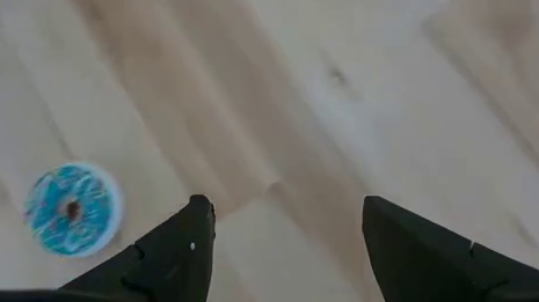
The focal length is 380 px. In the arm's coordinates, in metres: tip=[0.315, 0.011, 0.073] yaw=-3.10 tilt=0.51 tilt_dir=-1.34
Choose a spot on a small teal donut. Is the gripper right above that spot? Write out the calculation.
Small teal donut: at (71, 210)
Spot straight below the gripper: (292, 207)
Offset right in the picture ~ -0.110 m
Offset up in the picture ~ -0.001 m
Picture right, in the arm's axes = (cos(yaw), sin(yaw)) = (cos(-3.10), sin(-3.10)) = (-0.999, -0.042)
Picture up, in the arm's axes = (-sin(yaw), cos(yaw)) = (0.042, -0.999)
Move = offset right * picture right + offset up * picture up = -0.110 * (-0.999, -0.042) + (-0.001) * (0.042, -0.999) = (0.110, 0.006) m
Goal = tip + move = (0.315, 0.011) + (0.110, 0.006) = (0.425, 0.017) m
Distance to move = sqrt(0.110**2 + 0.006**2) = 0.110 m
Lined up (within 0.02 m)? 0.110 >= 0.02, so no
